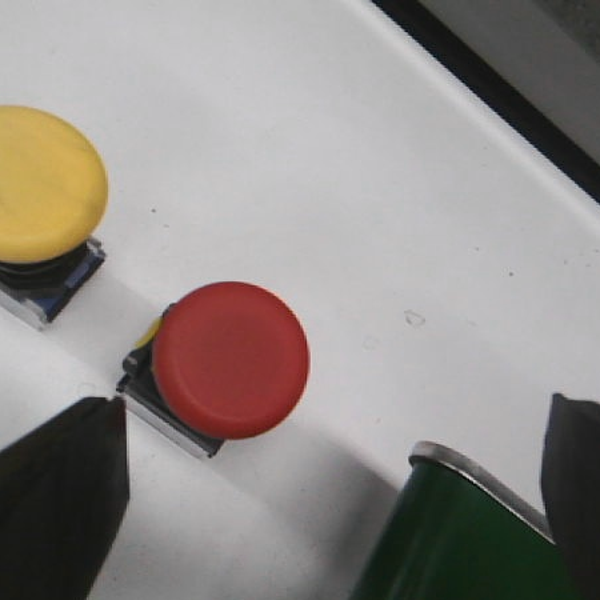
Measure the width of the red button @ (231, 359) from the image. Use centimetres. That'd be about 3.9 centimetres.
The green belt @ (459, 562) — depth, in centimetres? Maybe 17.4 centimetres.
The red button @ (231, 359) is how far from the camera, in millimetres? 160 millimetres, roughly.
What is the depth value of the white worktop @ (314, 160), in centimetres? 27.3 centimetres from the camera.
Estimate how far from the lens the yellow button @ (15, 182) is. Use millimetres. Close to 151 millimetres.
